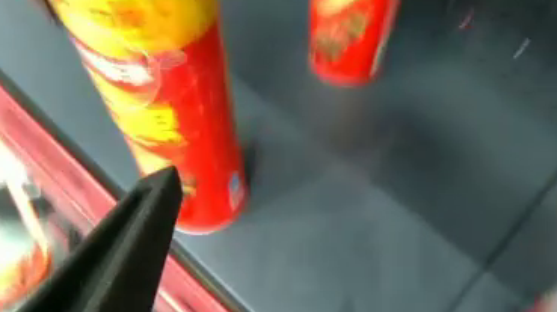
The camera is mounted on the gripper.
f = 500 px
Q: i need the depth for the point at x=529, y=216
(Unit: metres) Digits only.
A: 0.367
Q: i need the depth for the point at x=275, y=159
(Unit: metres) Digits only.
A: 0.397
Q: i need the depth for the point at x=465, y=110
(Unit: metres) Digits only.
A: 0.429
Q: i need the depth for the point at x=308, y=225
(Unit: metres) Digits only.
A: 0.364
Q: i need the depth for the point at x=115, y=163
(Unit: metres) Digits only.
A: 0.397
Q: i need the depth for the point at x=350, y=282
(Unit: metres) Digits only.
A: 0.338
